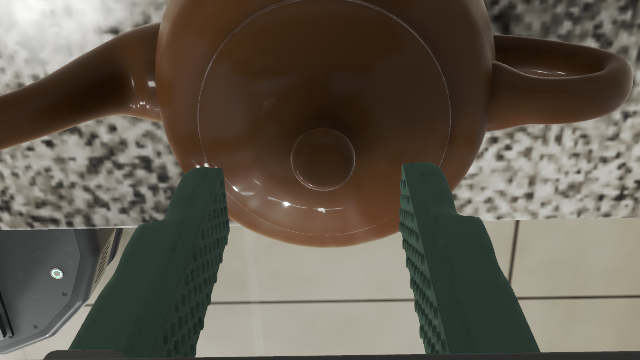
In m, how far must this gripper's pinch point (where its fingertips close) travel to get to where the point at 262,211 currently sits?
0.057

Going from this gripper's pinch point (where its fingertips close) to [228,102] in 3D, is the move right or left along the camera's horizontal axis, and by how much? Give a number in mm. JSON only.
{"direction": "left", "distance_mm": 28}

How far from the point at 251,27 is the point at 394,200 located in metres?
0.077

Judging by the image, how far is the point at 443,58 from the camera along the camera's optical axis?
201 mm

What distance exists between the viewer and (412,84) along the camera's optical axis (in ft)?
0.630

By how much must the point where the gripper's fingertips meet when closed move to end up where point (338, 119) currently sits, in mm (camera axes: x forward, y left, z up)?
(26, -8, 24)

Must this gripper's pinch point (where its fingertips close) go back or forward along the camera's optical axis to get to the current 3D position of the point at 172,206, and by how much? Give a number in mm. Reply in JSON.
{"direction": "back", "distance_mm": 23}

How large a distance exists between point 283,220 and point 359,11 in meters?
0.078

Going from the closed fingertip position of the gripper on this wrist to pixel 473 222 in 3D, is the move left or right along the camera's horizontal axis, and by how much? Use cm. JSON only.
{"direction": "right", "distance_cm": 3.5}

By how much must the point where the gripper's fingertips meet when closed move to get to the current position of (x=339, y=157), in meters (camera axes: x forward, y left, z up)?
(0.013, -0.007, 0.011)

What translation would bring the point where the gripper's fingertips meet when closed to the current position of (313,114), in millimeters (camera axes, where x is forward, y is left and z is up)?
(26, 0, 25)

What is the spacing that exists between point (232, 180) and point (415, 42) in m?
0.078

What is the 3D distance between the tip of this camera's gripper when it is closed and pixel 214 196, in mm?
29

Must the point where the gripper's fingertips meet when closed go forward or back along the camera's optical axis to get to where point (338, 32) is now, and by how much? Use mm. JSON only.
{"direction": "forward", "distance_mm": 22}

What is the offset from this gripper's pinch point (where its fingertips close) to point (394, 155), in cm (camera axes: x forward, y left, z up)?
(3.5, -2.6, 1.3)

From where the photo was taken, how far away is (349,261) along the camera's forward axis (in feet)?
4.293

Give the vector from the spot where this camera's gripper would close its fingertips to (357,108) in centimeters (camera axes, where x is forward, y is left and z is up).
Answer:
(2.6, -1.4, 2.7)

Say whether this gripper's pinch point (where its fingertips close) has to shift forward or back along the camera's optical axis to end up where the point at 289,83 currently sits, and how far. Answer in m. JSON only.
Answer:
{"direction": "forward", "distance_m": 0.024}

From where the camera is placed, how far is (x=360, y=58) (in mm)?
186

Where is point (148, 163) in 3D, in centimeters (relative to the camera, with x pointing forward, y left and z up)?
(34.4, 9.8, 0.9)
